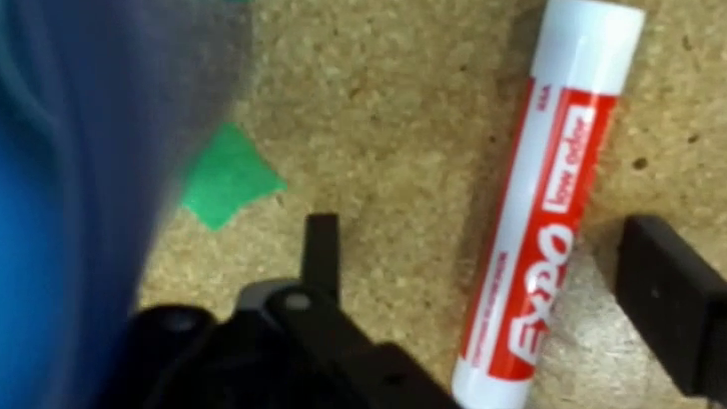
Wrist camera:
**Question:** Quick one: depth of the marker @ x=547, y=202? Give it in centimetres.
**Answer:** 14.6 cm.

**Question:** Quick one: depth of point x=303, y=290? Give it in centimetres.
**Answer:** 12.4 cm.

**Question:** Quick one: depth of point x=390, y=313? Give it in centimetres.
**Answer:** 17.5 cm.

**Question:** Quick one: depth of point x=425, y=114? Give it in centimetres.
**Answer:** 16.0 cm.

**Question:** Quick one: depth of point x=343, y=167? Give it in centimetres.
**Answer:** 16.5 cm.

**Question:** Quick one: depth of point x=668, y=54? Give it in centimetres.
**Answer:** 15.4 cm.

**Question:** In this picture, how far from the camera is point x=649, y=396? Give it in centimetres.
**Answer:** 17.8 cm.

